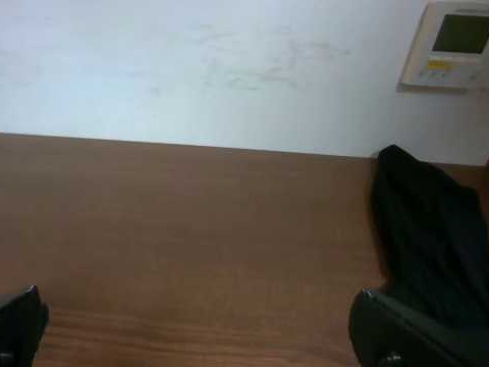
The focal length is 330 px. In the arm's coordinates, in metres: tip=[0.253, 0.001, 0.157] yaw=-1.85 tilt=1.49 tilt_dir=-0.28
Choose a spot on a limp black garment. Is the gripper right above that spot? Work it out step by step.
Limp black garment: at (429, 234)
Where the gripper would land: below the image
Gap right in the image ≈ 0.282 m
Gap up in the image ≈ 0.244 m
Image right, in the arm's axes = (cos(yaw), sin(yaw)) = (cos(-1.85), sin(-1.85)) = (-0.276, -0.961)
Image up, in the arm's axes = (-sin(yaw), cos(yaw)) = (0.961, -0.276)
Move = gap right · image right + gap up · image up = 0.282 · (-0.276, -0.961) + 0.244 · (0.961, -0.276) = (0.157, -0.338) m
New position = tip + move = (0.253, 0.001) + (0.157, -0.338) = (0.410, -0.337) m
Distance to move = √(0.157² + (-0.338)²) = 0.373 m
Lined up (within 0.02 m)? 0.373 ≥ 0.02, so no
